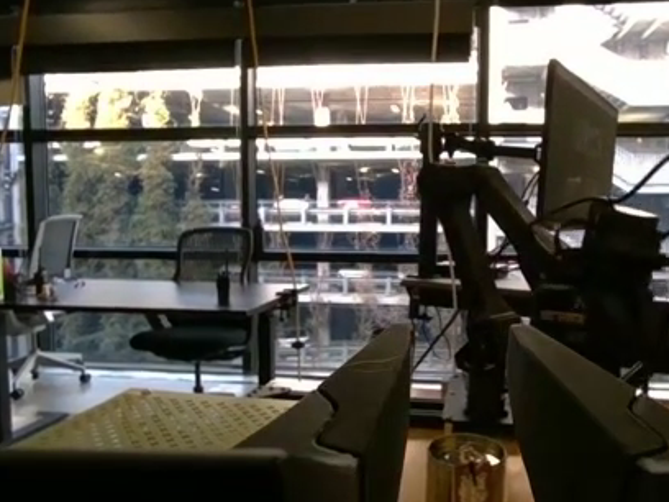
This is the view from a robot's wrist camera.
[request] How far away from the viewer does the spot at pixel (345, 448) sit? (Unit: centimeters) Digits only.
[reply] 5.8
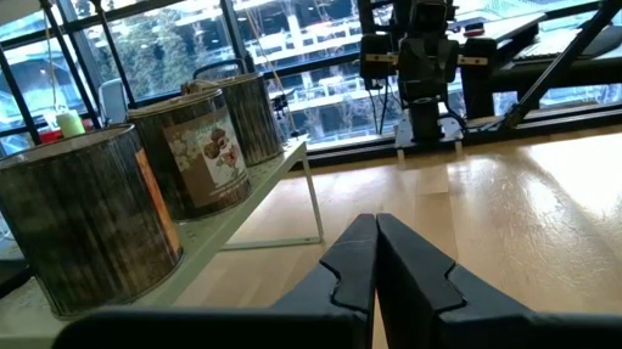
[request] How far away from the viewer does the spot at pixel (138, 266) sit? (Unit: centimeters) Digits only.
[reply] 22.3
